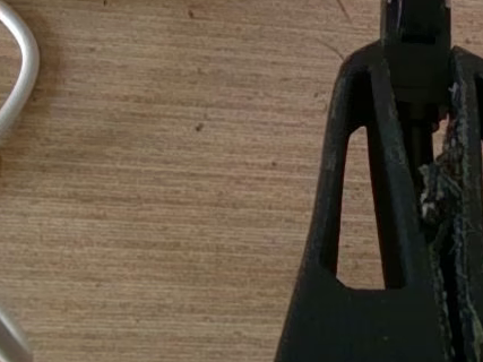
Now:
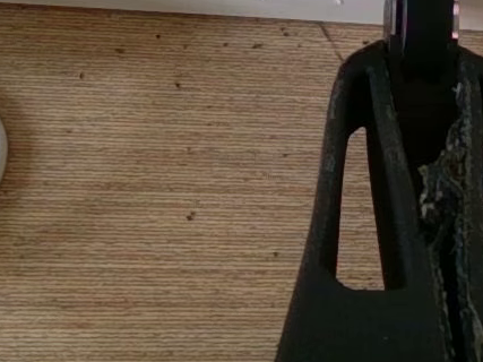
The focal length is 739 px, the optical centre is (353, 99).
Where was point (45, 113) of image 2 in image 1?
[72, 33]
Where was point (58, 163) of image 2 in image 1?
[82, 76]
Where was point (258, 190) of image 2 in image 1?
[269, 110]
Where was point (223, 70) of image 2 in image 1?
[240, 6]
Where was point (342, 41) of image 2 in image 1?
out of view
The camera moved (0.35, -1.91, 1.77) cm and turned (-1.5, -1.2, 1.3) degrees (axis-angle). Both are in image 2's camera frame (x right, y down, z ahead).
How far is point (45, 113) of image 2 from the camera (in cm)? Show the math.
Match in image 1: (72, 33)
Lens distortion: small
With the camera's turn undone = (72, 33) rotated by (1.5, 1.2, -1.3) degrees = (87, 20)
Parallax in y = 20 - 113 = -93 px
Pixels from centre = 20 - 99 = -79 px
Depth = (focal length × move down - pixels from centre × move ahead) / parallax = (739 × (-1.91) - (-79) × 1.77) / (-93) = (-1411.49 - (-139.83)) / (-93) = -1271.66 / (-93) = 13.7 cm
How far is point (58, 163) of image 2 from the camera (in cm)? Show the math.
Match in image 1: (82, 76)
Lens distortion: small
With the camera's turn undone = (82, 76) rotated by (1.5, 1.2, -1.3) degrees = (98, 63)
Parallax in y = 63 - 163 = -100 px
Pixels from centre = 63 - 99 = -36 px
Depth = (focal length × move down - pixels from centre × move ahead) / parallax = (739 × (-1.91) - (-36) × 1.77) / (-100) = (-1411.49 - (-63.72)) / (-100) = -1347.77 / (-100) = 13.5 cm
